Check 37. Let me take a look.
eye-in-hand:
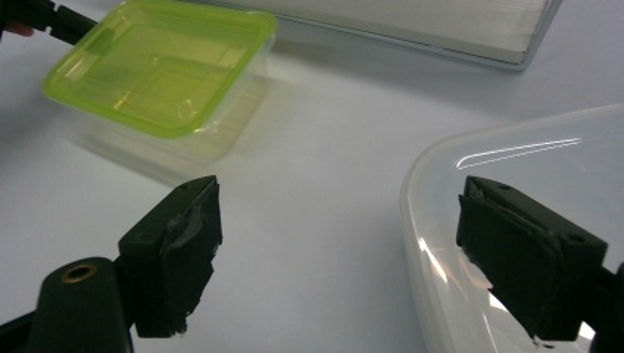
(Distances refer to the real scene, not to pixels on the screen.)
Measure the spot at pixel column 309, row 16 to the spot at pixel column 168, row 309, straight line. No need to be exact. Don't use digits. twenty-seven centimetres
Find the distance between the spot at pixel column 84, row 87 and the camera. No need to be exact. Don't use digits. twenty-three centimetres
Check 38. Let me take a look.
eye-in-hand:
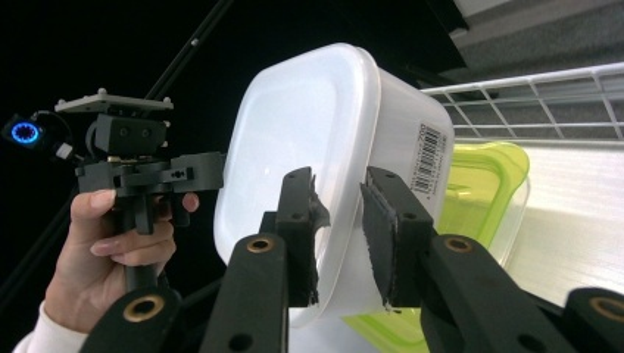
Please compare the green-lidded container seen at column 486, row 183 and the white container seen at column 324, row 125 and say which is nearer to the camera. the white container
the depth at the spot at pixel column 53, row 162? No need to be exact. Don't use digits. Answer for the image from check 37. twenty-six centimetres
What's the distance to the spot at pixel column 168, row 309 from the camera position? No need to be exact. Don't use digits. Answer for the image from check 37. seven centimetres
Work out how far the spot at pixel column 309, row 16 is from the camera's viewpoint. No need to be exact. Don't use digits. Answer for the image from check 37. twenty-seven centimetres
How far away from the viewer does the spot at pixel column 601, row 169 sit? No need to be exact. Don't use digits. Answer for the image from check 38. sixteen centimetres
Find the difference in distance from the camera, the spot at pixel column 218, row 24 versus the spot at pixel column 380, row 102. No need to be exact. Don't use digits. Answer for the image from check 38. ninety-nine centimetres
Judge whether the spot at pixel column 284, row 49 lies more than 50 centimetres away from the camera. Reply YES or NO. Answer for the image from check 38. YES
